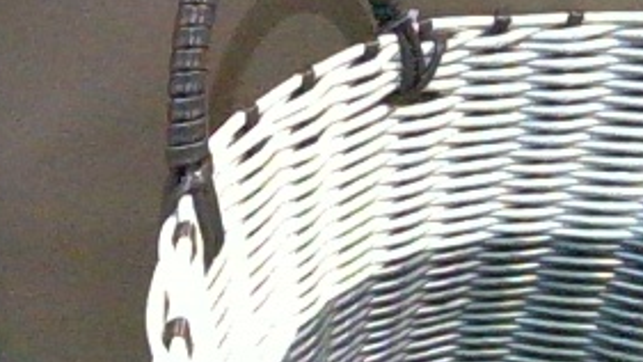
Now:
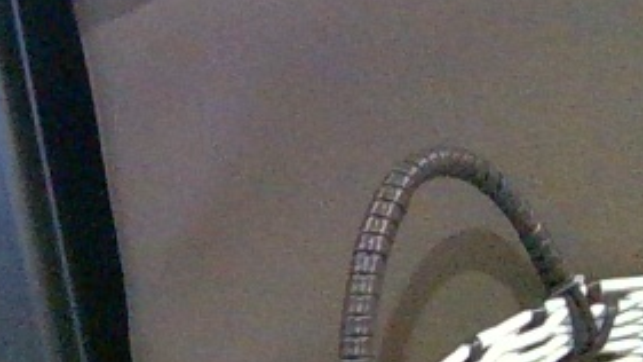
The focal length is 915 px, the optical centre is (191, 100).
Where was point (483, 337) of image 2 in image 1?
[316, 68]
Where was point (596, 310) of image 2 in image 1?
[425, 47]
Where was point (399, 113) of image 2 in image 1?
out of view
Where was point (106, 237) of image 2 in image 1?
out of view
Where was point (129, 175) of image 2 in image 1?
out of view
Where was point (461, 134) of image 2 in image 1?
out of view
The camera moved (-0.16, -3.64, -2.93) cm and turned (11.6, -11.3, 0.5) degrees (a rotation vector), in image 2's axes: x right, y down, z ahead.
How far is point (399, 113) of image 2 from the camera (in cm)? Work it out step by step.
Same point in image 1: out of view, so can't triangulate
Estimated depth ≈ 38.6 cm
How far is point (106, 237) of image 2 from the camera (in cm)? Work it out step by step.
Same point in image 1: out of view, so can't triangulate
Estimated depth ≈ 46.0 cm
